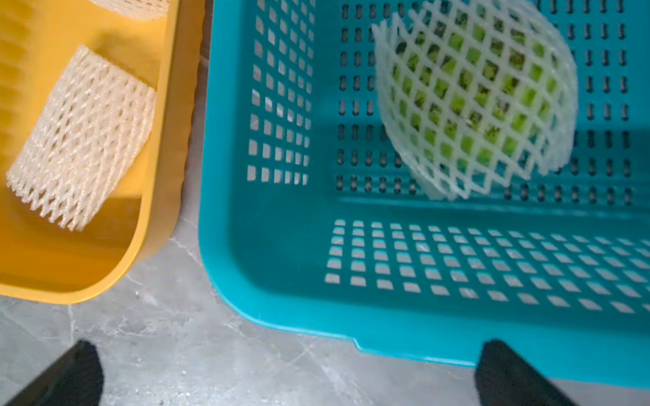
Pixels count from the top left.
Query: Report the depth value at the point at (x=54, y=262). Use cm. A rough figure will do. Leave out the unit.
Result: 23
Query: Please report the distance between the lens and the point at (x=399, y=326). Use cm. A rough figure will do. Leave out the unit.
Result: 15
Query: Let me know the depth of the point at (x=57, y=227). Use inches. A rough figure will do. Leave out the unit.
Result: 10
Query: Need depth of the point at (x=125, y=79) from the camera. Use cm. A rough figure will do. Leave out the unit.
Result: 23
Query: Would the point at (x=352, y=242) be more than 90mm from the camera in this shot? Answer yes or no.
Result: yes
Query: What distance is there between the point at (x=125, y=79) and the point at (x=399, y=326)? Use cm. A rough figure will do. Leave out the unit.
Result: 21
